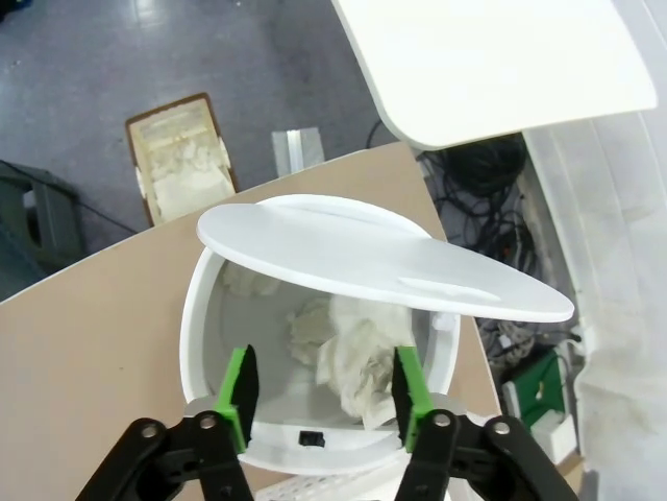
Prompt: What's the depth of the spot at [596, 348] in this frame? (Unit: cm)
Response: 127.4

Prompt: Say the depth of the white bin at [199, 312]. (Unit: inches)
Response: 6.3

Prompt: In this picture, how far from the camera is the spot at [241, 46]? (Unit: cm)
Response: 115.9

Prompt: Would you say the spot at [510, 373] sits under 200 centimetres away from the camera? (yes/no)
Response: yes

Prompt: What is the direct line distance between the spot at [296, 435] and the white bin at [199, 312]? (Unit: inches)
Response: 3.0

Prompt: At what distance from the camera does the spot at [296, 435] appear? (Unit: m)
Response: 0.170

